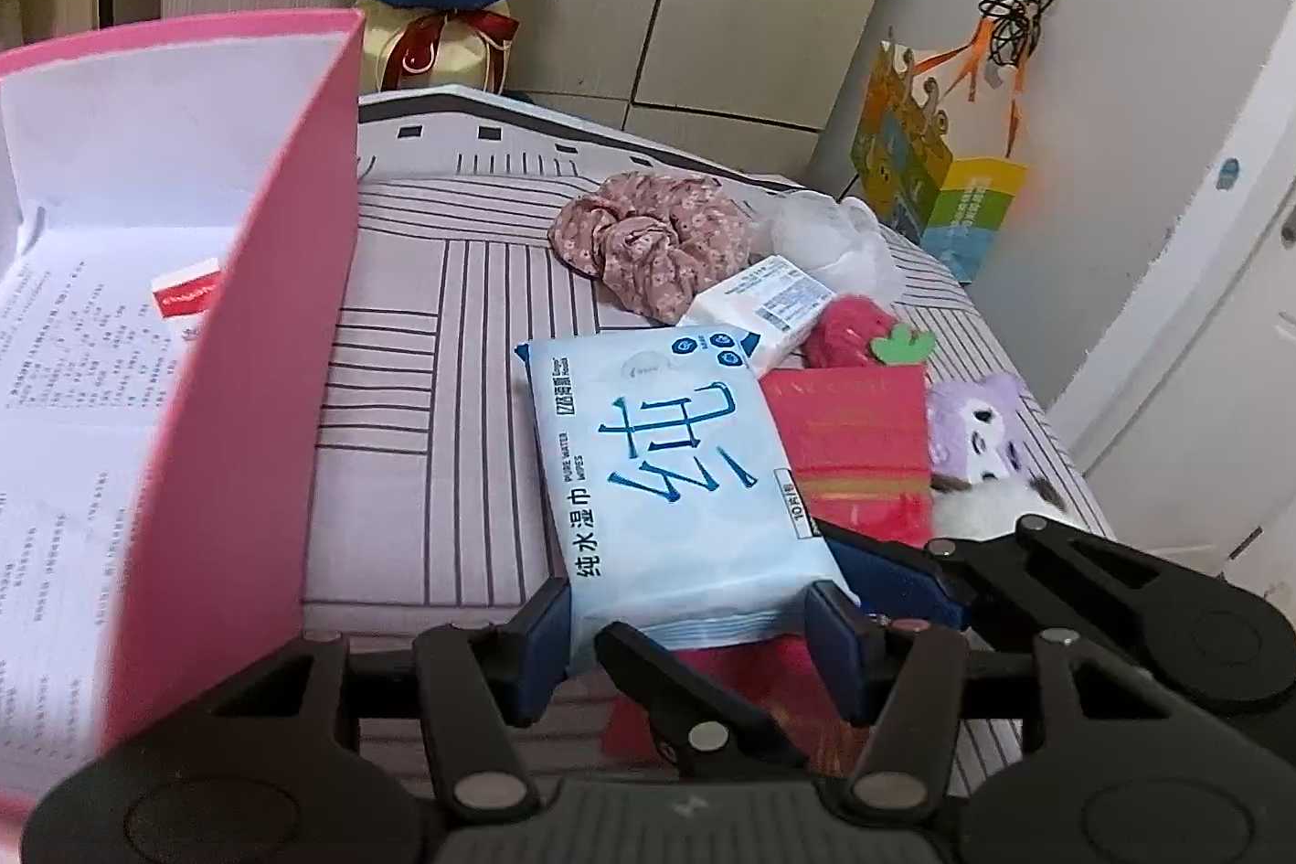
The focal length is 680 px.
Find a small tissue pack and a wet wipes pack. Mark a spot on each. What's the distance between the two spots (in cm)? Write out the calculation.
Small tissue pack: pixel (762, 305), depth ~ 30.0 cm
Wet wipes pack: pixel (680, 465), depth ~ 17.3 cm
Offset in the image plane ~ 7.4 cm
Depth offset = 30.0 - 17.3 = 12.7 cm
Distance = sqrt(offset in the image plane**2 + depth offset**2) = sqrt(7.4**2 + 12.7**2) = 14.7 cm
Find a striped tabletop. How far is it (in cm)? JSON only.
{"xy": [461, 383], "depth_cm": 25.9}
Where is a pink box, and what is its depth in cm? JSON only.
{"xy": [250, 383], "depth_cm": 12.5}
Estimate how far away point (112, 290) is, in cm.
21.8
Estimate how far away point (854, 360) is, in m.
0.295
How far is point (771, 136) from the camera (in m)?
1.058
